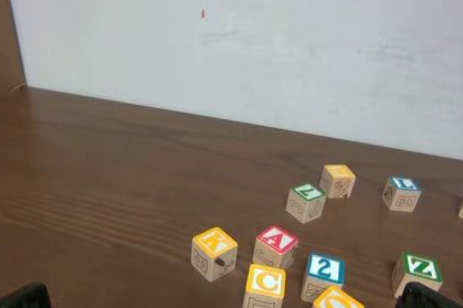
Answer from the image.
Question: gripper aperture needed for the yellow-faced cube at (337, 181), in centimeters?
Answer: Around 4.0 cm.

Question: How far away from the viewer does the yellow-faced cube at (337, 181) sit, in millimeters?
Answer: Around 432 mm.

